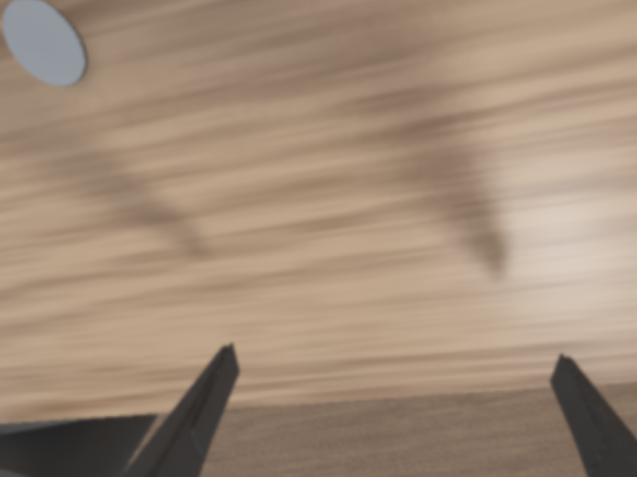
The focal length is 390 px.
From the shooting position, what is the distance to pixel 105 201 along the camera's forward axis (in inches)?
6.24

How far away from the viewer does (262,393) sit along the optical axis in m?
0.202

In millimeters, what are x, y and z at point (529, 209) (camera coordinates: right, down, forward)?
(72, -10, 125)

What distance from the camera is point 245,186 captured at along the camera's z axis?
5.63 inches

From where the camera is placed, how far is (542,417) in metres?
1.185

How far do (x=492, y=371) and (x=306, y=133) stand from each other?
0.424 ft

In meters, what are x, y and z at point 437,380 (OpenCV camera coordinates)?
(0.056, 0.066, 0.174)

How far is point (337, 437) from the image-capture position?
1.433m

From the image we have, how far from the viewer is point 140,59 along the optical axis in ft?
0.422

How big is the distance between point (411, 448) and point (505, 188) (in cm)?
152.9

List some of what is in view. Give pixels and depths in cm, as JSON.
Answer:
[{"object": "coin", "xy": [45, 41], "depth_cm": 13.0}]

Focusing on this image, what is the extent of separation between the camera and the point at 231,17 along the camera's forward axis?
11.7cm

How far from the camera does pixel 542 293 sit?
0.140 m
